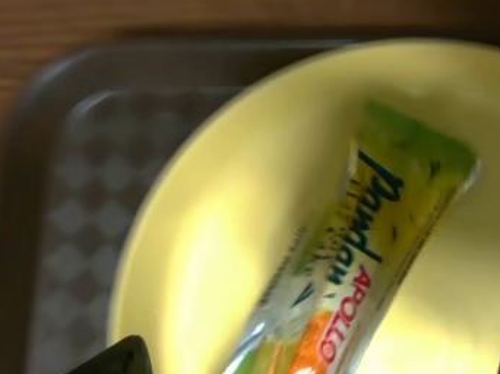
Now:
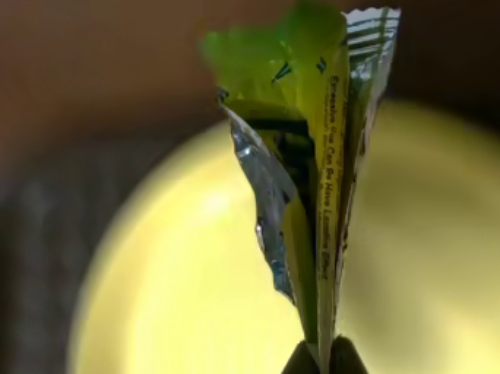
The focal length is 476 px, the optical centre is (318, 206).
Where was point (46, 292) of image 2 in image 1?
[78, 217]
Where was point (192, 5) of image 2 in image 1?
out of view
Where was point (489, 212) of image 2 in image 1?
out of view
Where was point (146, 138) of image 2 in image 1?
[212, 55]
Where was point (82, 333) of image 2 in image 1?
[126, 263]
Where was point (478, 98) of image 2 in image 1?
out of view
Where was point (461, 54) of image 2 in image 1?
out of view
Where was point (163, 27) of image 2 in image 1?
out of view
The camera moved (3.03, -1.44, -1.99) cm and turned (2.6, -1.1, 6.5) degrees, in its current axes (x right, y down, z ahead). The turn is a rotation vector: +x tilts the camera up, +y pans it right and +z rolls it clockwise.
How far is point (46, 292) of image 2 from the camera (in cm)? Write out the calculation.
Same point in image 1: (78, 217)
Lens distortion: small
Corrected for the turn = (78, 217) rotated by (-2.6, 1.1, -6.5) degrees = (93, 265)
Shift in x = 93 - 46 = 47 px
Pixels from centre = 93 - 318 = -225 px
Depth = (focal length · move right - pixels from centre · move ahead) / shift = (476 · 3.03 - (-225) · (-1.99)) / 47 = (1442.28 - 447.75) / 47 = 994.53 / 47 = 21.2 cm
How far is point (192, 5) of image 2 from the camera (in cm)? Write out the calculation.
Same point in image 1: out of view, so can't triangulate
Depth ≈ 20.5 cm
